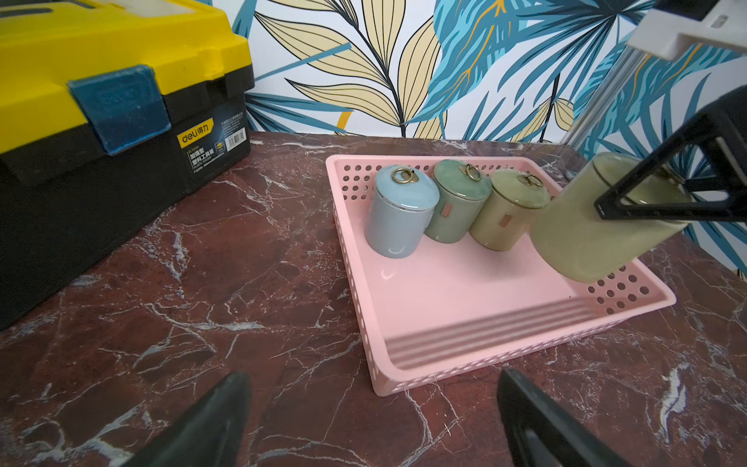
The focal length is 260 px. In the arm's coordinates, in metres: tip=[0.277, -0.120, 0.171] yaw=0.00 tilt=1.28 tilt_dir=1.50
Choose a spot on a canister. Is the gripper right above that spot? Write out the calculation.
Canister: at (597, 226)
Spot straight below the gripper: (329, 455)
Offset right in the picture ~ 0.190 m
Offset up in the picture ~ 0.123 m
Picture right, in the arm's axes = (cos(yaw), sin(yaw)) = (cos(0.00), sin(0.00)) = (1.000, 0.000)
Picture up, in the arm's axes = (-sin(yaw), cos(yaw)) = (0.000, 1.000)
Move = offset right * picture right + offset up * picture up = 0.190 * (1.000, 0.000) + 0.123 * (0.000, 1.000) = (0.190, 0.123) m
Goal = tip + move = (0.277, -0.120) + (0.190, 0.123) = (0.467, 0.003) m
Distance to move = sqrt(0.190**2 + 0.123**2) = 0.226 m
Lined up (within 0.02 m)? 0.226 >= 0.02, so no
